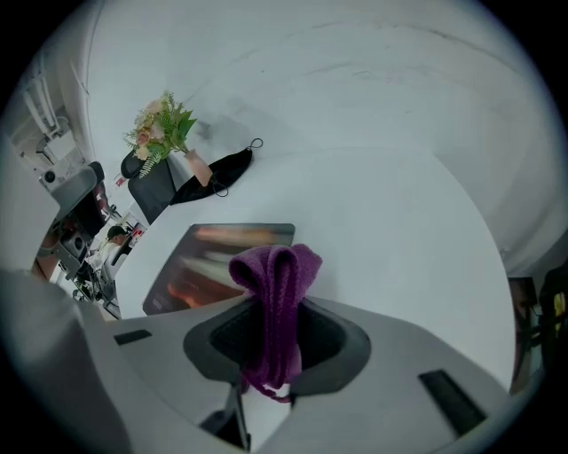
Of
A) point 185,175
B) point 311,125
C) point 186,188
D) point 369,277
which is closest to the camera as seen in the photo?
point 369,277

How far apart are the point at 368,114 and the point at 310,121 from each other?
0.150 meters

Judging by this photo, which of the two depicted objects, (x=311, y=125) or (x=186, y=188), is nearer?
(x=311, y=125)

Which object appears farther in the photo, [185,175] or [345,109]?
[185,175]

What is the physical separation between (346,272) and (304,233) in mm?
73

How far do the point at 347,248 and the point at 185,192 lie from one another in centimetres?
56.6

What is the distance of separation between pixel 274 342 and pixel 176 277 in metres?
0.199

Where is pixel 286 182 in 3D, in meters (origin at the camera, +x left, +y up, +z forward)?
(-0.006, 0.097, 0.282)

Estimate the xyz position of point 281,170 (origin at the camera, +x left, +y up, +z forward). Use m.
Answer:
(0.004, 0.144, 0.329)

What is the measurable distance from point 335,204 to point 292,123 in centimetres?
28.7

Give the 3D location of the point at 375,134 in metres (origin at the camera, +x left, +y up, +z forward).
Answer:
(-0.237, 0.238, 0.263)

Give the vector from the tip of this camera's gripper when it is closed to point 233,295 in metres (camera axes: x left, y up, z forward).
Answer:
(0.050, -0.026, 0.033)

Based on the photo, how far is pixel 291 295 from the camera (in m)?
0.094

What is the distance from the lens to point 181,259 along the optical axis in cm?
20.9

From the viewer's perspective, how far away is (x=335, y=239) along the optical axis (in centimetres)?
16.0

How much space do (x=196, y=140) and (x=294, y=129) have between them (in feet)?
1.382

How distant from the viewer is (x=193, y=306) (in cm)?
14.1

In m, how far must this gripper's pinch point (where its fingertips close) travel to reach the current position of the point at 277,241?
0.079

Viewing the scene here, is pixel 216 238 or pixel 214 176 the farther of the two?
pixel 214 176

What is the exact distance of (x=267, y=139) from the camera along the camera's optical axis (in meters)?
0.383

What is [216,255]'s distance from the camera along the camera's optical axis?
7.46 inches

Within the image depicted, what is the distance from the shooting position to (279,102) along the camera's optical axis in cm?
28.2

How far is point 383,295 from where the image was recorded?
10.3cm

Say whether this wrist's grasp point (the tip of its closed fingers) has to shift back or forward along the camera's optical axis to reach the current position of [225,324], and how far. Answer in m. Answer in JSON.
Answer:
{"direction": "back", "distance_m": 0.047}

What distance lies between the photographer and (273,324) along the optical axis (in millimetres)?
88

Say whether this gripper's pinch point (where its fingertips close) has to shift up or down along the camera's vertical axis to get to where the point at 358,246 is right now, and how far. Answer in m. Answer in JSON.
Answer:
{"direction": "up", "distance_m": 0.029}

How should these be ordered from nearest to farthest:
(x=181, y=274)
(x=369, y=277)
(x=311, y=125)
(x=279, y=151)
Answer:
(x=369, y=277) < (x=181, y=274) < (x=311, y=125) < (x=279, y=151)
